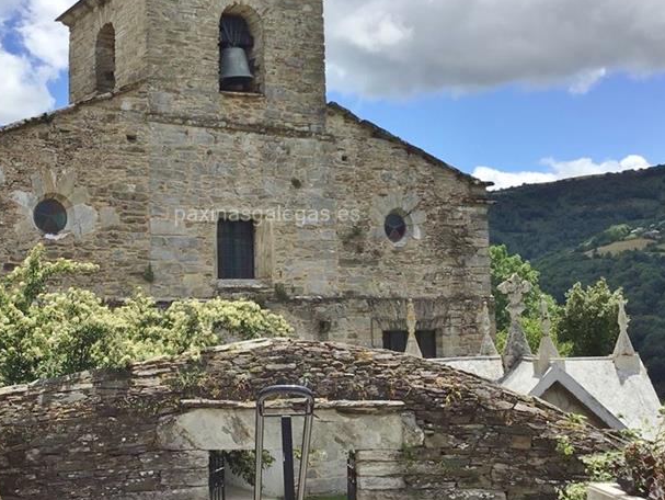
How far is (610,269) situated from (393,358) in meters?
41.1

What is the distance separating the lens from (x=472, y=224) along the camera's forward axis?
18432 millimetres

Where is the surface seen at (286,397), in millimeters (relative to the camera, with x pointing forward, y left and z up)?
(8899, 499, -1568)

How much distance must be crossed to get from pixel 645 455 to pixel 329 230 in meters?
12.2

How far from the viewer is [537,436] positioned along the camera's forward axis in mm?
9146

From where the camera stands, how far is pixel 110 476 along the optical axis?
8273mm

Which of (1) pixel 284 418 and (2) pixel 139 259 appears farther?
(2) pixel 139 259

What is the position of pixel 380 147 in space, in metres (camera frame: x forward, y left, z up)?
(17.29, -0.99, 2.14)

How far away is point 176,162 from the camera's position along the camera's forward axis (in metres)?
14.8

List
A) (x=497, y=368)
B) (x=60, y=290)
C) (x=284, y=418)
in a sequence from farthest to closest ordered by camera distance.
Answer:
(x=497, y=368) > (x=60, y=290) > (x=284, y=418)

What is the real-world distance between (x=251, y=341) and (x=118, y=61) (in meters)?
8.51

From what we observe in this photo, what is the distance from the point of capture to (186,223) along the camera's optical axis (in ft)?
48.7

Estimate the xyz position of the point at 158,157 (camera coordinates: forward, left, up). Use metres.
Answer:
(14.60, 3.13, 1.66)

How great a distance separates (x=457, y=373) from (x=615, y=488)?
15.8ft

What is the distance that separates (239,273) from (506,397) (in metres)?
7.52

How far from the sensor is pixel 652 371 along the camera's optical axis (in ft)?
123

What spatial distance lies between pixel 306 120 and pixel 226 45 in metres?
2.14

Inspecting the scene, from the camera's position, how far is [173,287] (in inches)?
574

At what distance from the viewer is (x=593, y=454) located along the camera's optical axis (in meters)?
9.05

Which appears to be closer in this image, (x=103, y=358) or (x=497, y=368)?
(x=103, y=358)

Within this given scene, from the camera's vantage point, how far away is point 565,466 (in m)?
9.16

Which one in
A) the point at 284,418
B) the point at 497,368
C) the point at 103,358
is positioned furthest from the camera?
the point at 497,368
